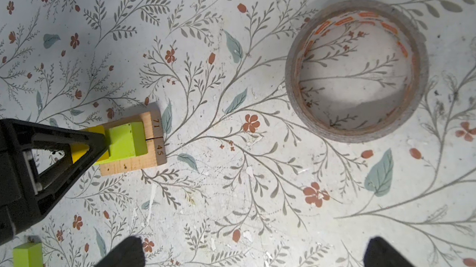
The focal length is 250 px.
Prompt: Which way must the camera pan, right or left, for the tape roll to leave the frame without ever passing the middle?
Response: left

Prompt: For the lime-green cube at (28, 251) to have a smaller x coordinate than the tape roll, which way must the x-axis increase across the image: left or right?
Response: right

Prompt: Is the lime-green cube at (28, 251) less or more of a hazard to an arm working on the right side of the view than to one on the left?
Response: less

